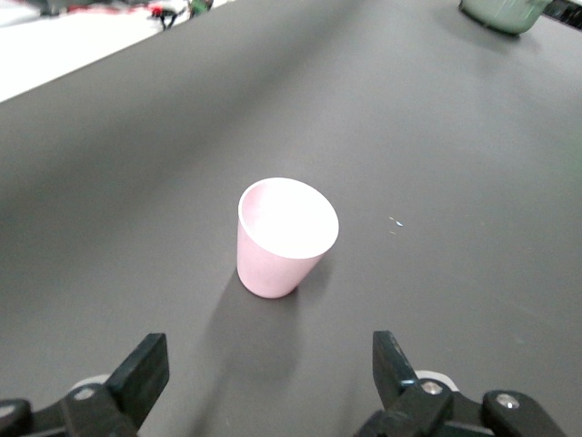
the cup located at (287, 222) sideways distance from gripper - Right by 0.5 centimeters.
TCP to the cup located at (287, 222) along tool axis - 14.5 centimeters.
